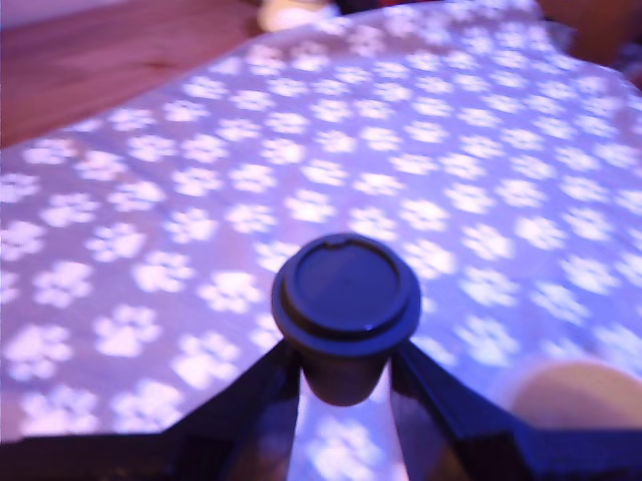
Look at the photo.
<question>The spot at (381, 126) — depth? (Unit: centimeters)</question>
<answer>40.6 cm</answer>
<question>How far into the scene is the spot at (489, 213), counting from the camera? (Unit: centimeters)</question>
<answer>34.4 cm</answer>
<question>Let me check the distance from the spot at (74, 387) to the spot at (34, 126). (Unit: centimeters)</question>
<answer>24.0 cm</answer>
